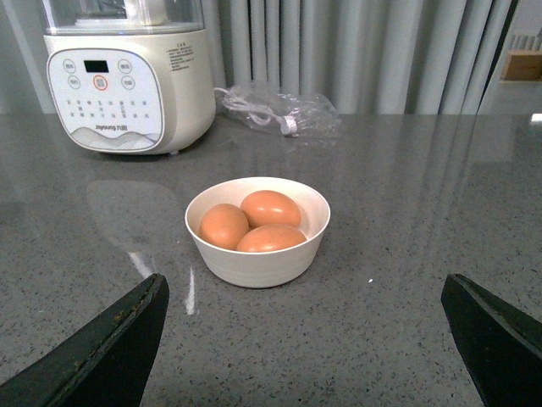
**Question:** please estimate depth for the white egg cooker seen at x=127, y=77
(in centimeters) Just the number.
**Answer:** 40.9

**Question:** What horizontal-and-vertical displacement aligns the gripper with the white egg cooker seen at x=127, y=77? (in centimeters)
**Answer:** 18.6 left, 0.2 up

**Question:** Operator check: the round white bowl seen at x=258, y=262 left or right of TCP?
**Answer:** left

**Question:** What advance is still needed to bring the fingertips level with the round white bowl seen at x=258, y=262? (in centimeters) Just the number.
**Answer:** 10.6

